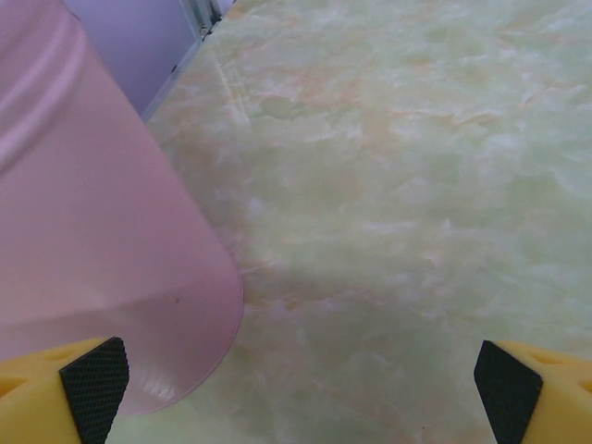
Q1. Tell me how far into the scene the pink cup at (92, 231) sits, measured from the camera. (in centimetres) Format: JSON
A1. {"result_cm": 10.1}

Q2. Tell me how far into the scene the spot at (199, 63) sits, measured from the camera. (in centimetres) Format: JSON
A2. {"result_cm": 36.1}

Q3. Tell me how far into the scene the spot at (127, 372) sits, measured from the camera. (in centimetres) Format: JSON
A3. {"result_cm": 9.5}

